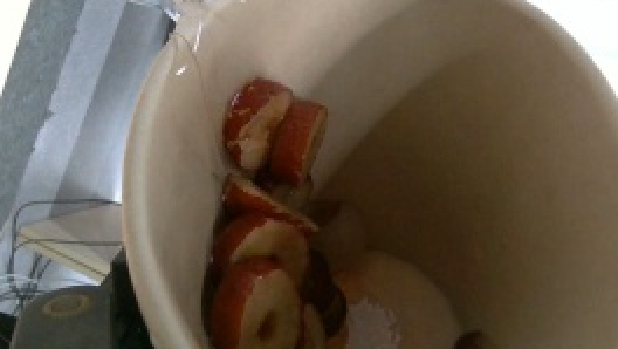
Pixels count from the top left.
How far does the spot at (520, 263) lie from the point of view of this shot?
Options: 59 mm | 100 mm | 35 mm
100 mm
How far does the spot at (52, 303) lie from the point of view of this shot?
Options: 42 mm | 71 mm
71 mm
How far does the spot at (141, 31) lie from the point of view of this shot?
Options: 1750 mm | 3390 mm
1750 mm
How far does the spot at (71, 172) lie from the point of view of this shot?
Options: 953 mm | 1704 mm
1704 mm
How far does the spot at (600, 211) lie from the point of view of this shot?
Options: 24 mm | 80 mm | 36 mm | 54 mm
80 mm
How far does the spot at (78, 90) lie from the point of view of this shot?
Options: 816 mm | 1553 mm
1553 mm
